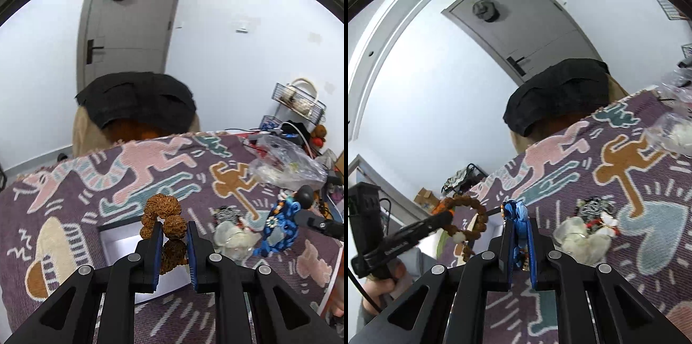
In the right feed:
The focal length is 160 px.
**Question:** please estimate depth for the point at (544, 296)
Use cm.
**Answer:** About 18.9 cm.

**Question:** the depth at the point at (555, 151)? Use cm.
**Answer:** About 43.6 cm.

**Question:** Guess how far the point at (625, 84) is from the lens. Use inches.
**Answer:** About 43.9 in.

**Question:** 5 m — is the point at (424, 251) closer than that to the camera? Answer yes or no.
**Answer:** Yes.

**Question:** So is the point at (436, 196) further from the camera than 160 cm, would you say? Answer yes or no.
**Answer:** Yes.

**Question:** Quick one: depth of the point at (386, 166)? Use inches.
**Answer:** About 81.6 in.

